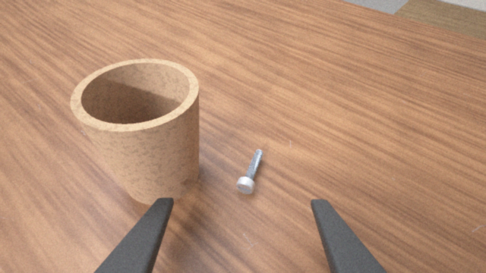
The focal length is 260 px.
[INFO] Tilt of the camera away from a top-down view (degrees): 44
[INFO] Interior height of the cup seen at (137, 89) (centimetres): 5
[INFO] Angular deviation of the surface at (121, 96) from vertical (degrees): 4
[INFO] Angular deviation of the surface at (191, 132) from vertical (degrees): 4
